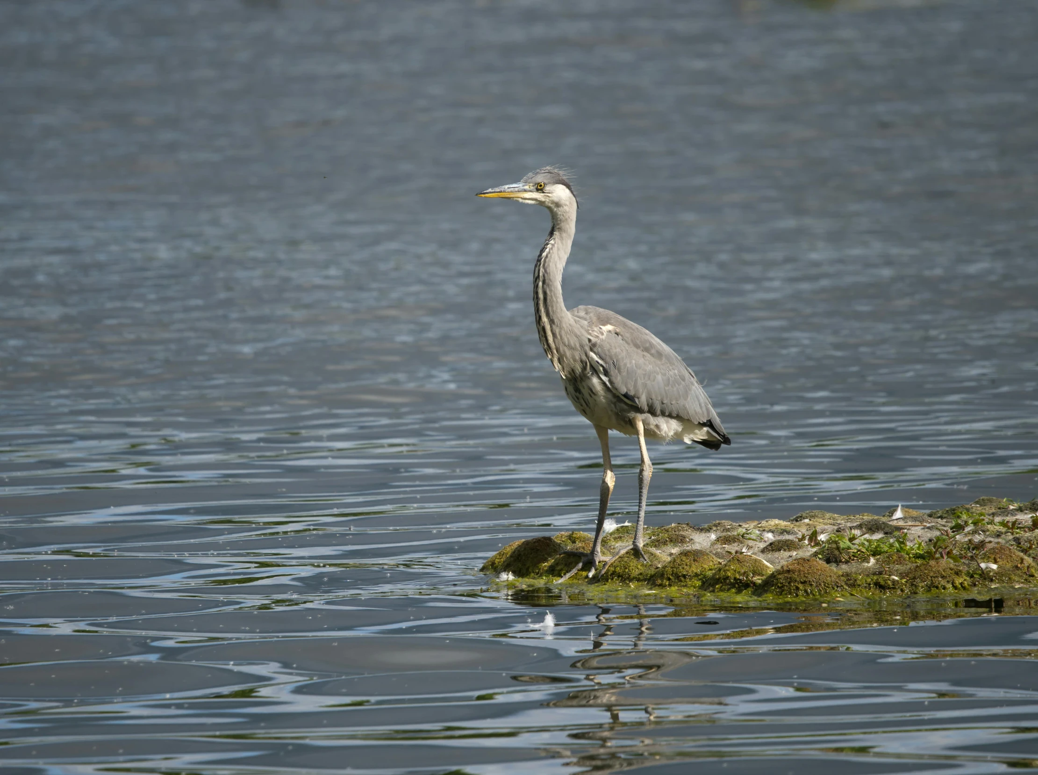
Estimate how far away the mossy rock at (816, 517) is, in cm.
2079.7
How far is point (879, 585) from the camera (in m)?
17.906
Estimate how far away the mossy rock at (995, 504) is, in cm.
2046.9
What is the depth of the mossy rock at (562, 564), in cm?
1982.8
